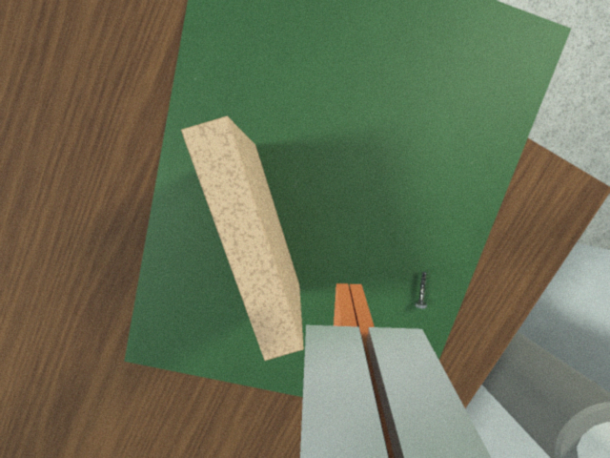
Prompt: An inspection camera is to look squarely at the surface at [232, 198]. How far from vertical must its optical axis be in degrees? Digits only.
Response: 0

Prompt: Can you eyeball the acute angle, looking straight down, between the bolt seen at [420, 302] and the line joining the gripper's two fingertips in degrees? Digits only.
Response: 90

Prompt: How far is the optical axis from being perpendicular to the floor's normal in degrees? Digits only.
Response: 79

